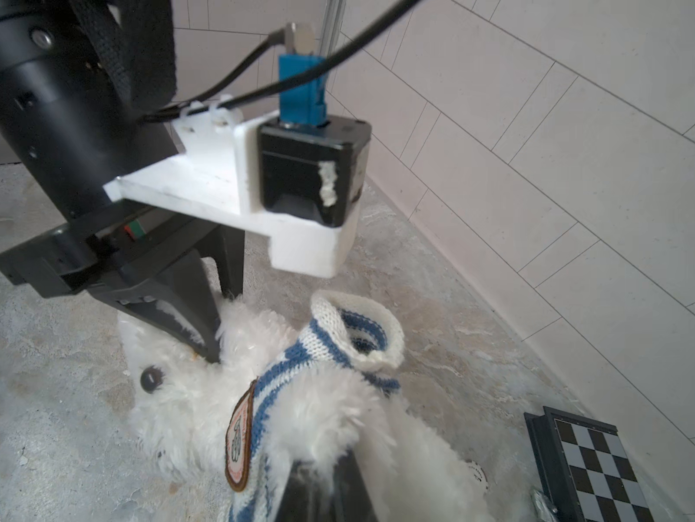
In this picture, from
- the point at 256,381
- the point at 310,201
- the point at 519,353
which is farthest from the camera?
the point at 519,353

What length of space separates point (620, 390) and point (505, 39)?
551 mm

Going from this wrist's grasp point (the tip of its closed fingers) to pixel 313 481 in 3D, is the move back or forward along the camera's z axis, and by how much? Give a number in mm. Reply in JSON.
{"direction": "back", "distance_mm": 22}

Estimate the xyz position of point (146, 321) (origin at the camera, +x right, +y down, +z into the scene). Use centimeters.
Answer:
(-11.1, 3.1, 14.9)

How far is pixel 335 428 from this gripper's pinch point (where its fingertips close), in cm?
1.5

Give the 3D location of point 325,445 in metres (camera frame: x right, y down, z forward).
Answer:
(-0.006, 0.048, 0.078)

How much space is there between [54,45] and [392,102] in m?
0.664

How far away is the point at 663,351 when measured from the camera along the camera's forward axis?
462 mm

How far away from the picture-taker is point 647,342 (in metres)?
0.472

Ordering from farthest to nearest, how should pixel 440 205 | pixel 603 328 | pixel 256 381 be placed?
pixel 440 205 → pixel 603 328 → pixel 256 381

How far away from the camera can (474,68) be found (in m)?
0.543

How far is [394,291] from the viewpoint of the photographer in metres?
0.549

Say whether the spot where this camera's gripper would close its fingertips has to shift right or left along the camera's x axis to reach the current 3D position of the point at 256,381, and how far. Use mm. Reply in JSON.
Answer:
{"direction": "left", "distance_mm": 32}

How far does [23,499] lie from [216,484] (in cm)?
17.8

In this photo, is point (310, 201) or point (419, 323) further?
point (419, 323)

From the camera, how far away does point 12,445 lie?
253mm

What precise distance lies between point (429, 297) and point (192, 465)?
48.8 cm

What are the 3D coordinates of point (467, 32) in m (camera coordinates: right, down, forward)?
(0.195, -0.354, 0.538)

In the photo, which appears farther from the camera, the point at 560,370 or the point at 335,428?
the point at 560,370

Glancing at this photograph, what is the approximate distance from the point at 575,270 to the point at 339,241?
1.829ft

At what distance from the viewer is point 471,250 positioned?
635 mm

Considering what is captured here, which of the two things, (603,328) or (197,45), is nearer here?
(603,328)

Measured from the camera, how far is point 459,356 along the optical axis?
20.08 inches

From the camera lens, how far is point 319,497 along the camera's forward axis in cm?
6.4

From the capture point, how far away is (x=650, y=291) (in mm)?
456

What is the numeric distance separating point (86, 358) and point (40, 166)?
0.331 m

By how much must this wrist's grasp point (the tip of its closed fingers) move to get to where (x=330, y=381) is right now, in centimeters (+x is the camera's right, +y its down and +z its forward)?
(0.5, -1.8, 0.8)
